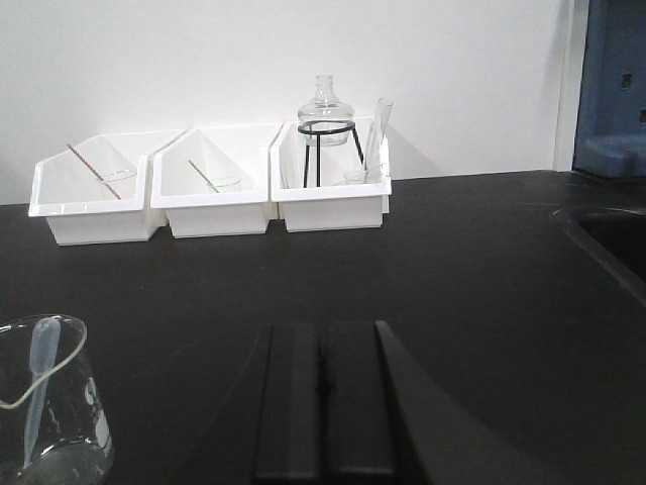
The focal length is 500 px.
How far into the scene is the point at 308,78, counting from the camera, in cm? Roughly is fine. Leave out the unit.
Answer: 78
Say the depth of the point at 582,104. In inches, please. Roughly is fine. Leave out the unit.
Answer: 30
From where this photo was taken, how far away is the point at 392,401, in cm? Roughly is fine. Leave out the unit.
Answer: 9
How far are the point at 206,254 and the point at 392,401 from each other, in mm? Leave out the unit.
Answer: 555
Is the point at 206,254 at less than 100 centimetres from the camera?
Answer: yes
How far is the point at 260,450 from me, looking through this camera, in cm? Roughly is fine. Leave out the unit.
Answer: 7
